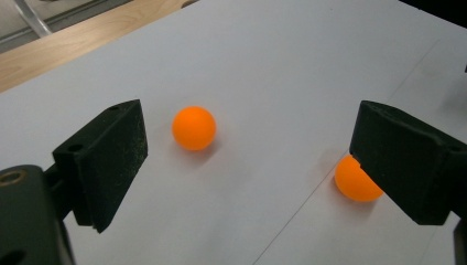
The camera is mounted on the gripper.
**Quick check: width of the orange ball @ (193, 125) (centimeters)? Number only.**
3.7

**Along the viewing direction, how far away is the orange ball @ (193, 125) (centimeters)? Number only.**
20.3

